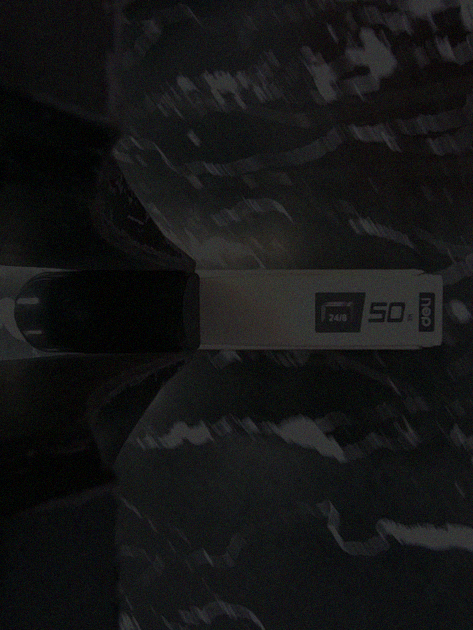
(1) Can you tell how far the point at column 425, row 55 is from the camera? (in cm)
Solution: 19.1 cm.
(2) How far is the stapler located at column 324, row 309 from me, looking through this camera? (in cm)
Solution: 13.7 cm.
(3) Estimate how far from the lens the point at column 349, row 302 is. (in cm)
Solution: 13.6 cm.
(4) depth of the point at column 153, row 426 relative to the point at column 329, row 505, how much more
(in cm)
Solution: 2.7 cm.
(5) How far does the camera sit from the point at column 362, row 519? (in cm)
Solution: 16.2 cm.
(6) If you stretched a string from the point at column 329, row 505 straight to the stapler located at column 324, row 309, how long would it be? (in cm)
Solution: 9.0 cm.
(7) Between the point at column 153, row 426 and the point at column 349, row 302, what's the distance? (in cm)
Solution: 11.6 cm.
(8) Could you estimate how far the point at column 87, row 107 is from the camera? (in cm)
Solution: 3.2 cm.
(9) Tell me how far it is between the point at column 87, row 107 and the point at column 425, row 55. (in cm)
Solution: 22.3 cm.
